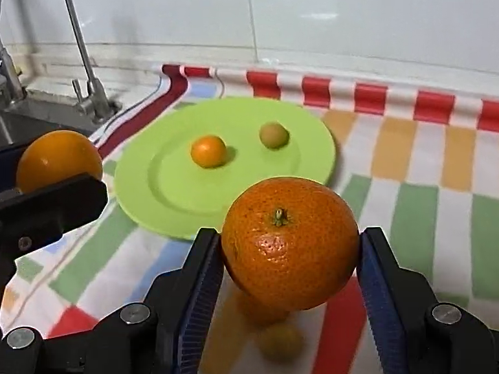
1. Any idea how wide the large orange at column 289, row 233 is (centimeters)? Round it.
4
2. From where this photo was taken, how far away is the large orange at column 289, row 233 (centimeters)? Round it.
10
